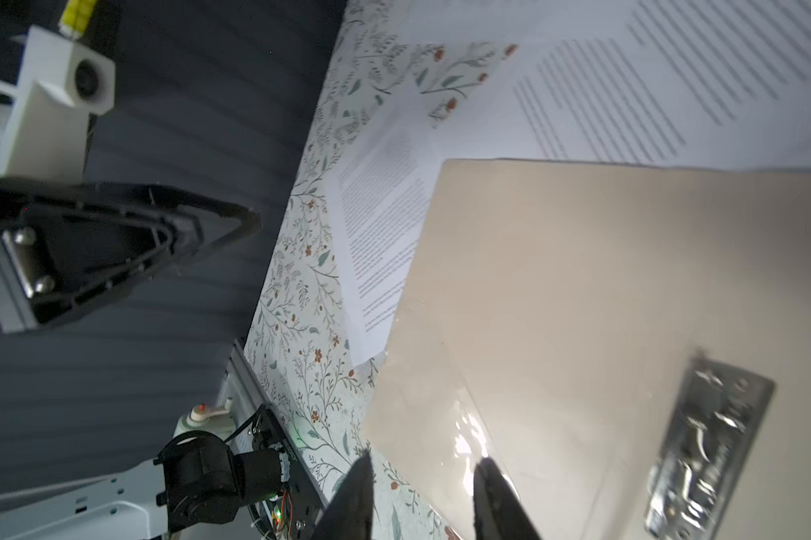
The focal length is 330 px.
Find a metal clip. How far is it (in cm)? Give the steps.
Location: (725, 396)
Edges: (667, 538), (736, 367)
Apparent size = √((736 − 667)² + (538 − 367)²) = 184 px
True size ≈ 10.2 cm
Depth = focal length × true size / apparent size = 330 × 10.2 / 184 = 18.3 cm
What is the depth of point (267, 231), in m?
0.655
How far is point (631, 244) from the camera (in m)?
0.230
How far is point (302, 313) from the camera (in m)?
0.519
